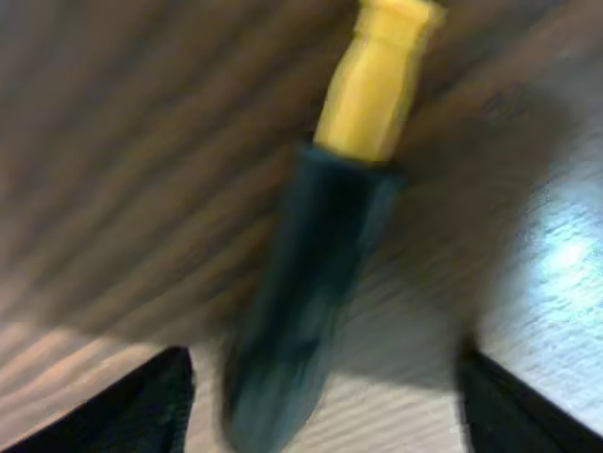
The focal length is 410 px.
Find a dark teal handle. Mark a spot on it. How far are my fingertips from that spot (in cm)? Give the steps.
Where the fingertips would meet: at (326, 371), depth ≈ 9.5 cm
Dark teal handle: at (343, 190), depth ≈ 7.1 cm
Ahead = object depth - fingertip depth = 7.1 - 9.5 = -2.4 cm
Right of the fingertips ≈ 0.3 cm
Down from the fingertips ≈ -4.0 cm
Total distance = √(ahead² + right² + down²) = √((-2.4)² + 0.3² + (-4.0)²) = 4.7 cm
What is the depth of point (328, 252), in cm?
7.5
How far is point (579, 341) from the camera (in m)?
0.089
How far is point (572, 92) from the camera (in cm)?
7.0
